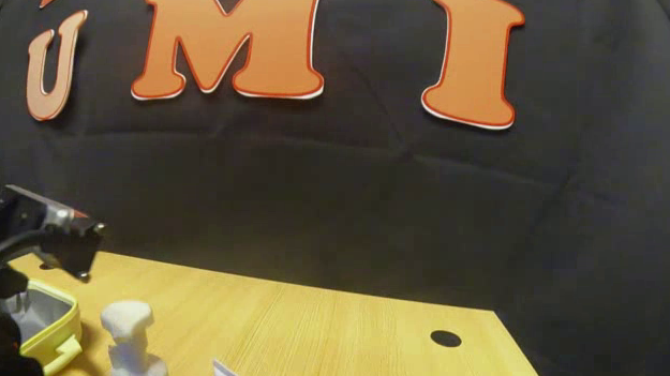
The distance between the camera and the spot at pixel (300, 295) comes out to 60 centimetres.
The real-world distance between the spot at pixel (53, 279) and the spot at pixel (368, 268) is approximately 65 centimetres.
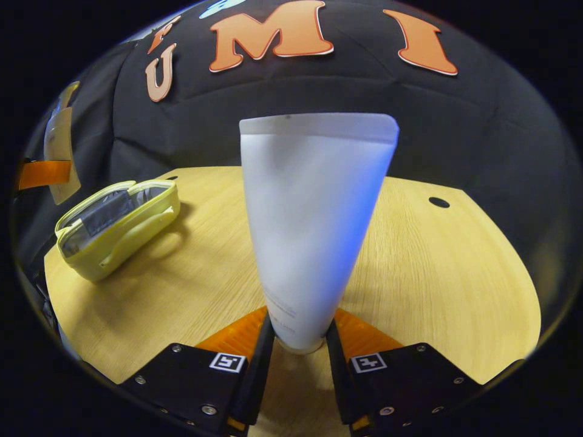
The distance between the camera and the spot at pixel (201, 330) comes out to 15 centimetres.
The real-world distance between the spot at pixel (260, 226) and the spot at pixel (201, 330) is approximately 17 centimetres.
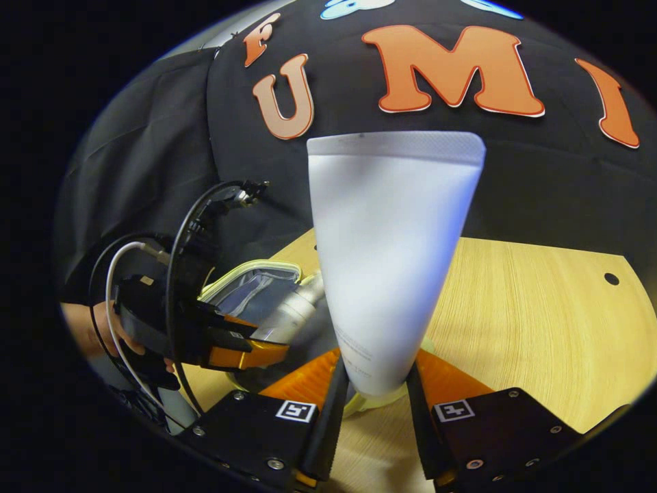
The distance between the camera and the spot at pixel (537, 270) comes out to 33 centimetres.
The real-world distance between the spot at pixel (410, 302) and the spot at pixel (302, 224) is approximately 79 centimetres.
